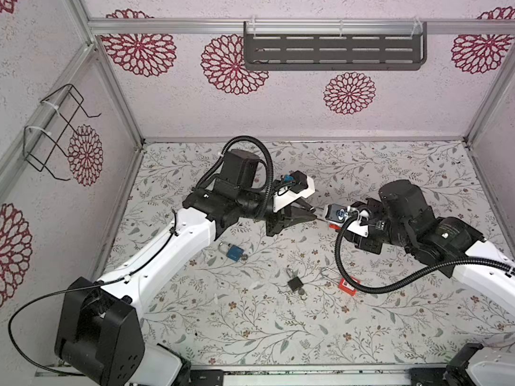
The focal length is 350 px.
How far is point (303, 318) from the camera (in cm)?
85.7
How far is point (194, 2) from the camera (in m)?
0.904
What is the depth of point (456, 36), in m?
0.996
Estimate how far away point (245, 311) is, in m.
0.868
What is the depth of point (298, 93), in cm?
114.2
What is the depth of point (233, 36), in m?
0.981
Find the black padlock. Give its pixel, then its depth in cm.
(295, 282), 90.7 cm
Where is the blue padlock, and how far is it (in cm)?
(235, 253), 95.7 cm
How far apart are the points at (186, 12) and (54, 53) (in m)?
0.331
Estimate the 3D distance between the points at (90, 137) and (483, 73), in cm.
118.6
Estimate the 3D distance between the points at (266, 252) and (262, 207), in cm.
33.7
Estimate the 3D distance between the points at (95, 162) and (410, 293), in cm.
94.2
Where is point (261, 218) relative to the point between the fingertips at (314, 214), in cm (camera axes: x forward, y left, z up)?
-6.0, 10.7, -0.1
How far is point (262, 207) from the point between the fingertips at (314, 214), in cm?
12.8
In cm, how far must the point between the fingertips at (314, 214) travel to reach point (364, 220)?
13.3
